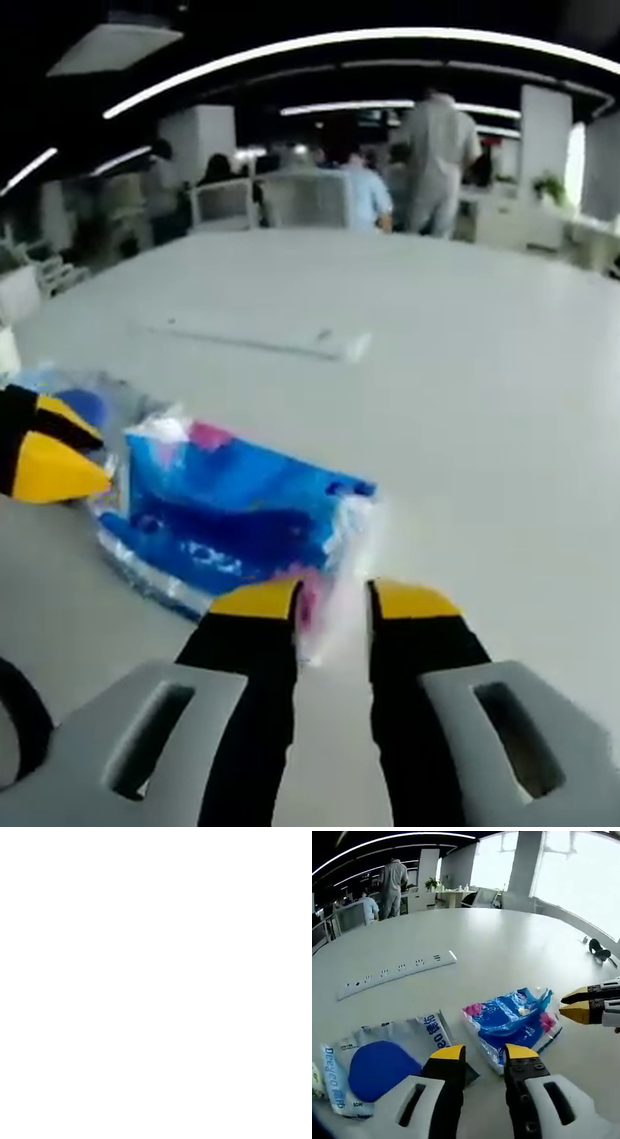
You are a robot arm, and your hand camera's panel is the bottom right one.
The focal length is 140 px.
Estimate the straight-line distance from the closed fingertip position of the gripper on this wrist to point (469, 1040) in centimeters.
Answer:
4.8

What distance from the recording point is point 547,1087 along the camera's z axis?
48 mm

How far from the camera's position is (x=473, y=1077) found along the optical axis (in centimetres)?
11.2

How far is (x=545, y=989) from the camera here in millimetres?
247

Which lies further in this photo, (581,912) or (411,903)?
(411,903)

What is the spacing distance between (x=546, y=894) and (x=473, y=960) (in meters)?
2.39

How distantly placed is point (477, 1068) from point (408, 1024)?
10.3 centimetres

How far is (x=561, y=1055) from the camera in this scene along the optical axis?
0.461 feet

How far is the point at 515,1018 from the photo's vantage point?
0.17 meters

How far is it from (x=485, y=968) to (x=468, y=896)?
2.39m

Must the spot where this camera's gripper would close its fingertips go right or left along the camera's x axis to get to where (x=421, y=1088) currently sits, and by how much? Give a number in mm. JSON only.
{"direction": "left", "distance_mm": 36}

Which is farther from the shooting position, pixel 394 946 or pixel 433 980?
pixel 394 946

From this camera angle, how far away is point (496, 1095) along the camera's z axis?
0.11 metres

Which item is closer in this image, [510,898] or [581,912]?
[510,898]

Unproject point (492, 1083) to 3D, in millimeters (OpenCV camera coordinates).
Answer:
(27, 112, 123)

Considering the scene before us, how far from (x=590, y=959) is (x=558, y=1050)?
1.846 feet

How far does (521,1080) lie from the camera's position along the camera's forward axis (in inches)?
2.30

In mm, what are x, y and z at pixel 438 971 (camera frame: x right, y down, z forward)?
(-55, -28, 270)

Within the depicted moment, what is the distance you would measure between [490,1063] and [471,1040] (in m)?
0.04

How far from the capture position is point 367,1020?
171 millimetres

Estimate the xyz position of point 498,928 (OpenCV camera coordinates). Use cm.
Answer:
(12.3, -22.6, 50.2)

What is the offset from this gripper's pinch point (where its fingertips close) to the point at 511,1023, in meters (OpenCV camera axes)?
(0.044, -0.009, 0.027)

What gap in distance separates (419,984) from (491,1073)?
189 mm

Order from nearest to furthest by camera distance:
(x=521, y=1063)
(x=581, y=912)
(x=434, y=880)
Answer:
(x=521, y=1063)
(x=581, y=912)
(x=434, y=880)

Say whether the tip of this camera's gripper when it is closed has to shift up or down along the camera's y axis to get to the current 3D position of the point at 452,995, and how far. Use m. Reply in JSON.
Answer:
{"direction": "up", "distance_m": 0.037}

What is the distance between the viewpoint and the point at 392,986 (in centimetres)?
23.2

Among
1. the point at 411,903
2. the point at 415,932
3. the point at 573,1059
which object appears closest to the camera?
the point at 573,1059
